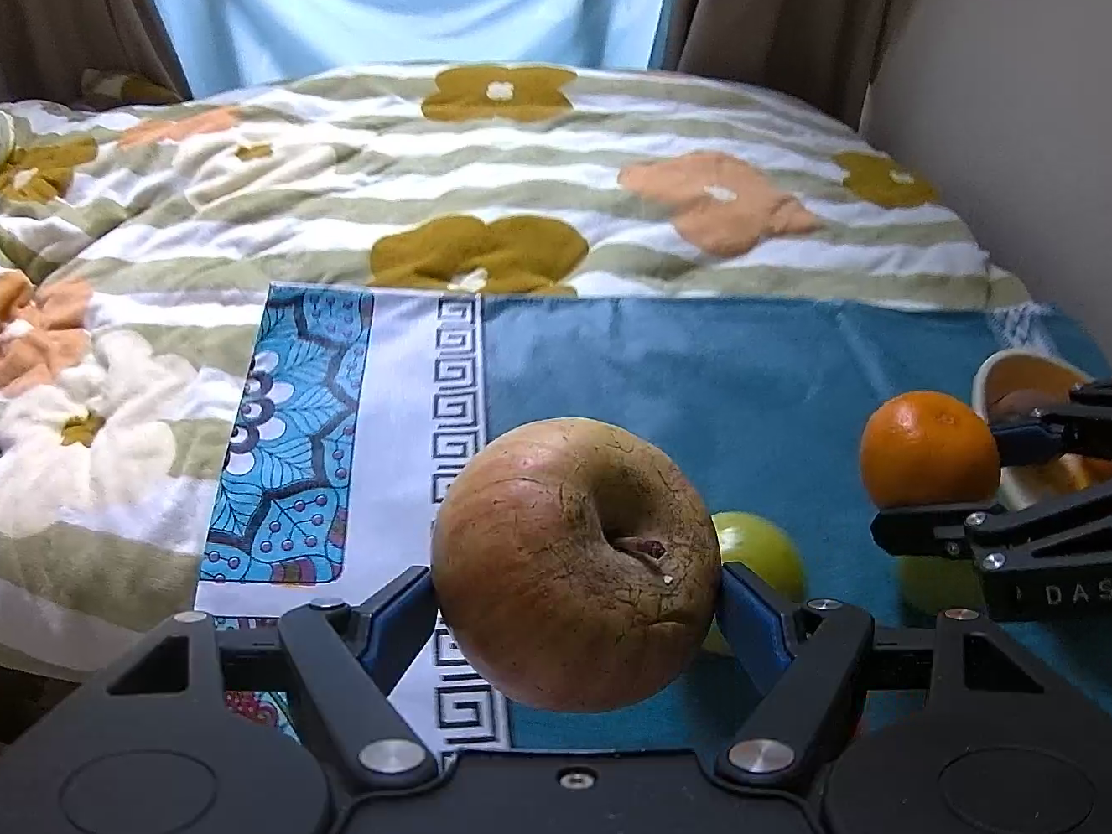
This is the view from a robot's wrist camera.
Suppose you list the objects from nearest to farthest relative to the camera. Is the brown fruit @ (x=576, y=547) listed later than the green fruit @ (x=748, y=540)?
No
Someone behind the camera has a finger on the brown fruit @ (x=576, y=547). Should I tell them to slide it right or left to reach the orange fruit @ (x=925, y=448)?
Right
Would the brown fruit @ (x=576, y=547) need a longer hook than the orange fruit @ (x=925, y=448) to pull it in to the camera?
No
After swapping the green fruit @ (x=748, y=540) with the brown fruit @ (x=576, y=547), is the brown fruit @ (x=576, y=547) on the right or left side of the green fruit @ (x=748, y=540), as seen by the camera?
Right
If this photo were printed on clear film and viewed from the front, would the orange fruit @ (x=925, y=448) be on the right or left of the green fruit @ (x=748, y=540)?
Right
